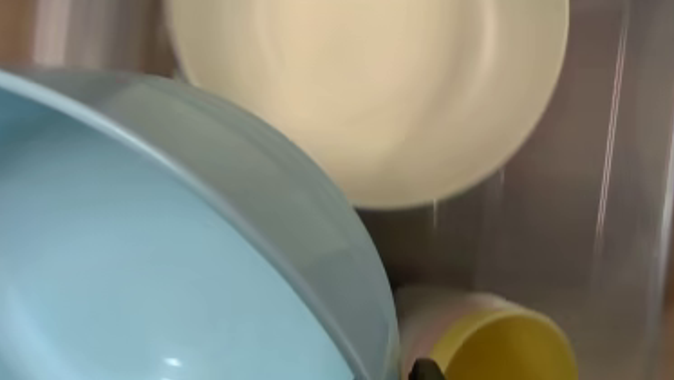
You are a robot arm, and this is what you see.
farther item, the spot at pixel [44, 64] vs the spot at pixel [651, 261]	The spot at pixel [651, 261].
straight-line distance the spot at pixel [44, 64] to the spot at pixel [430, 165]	20.6 centimeters.
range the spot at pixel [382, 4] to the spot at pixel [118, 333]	24.6 centimeters.
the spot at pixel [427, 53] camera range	33.5 centimeters.
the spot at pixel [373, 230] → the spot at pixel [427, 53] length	11.3 centimeters.
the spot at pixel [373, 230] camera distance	36.6 centimeters.
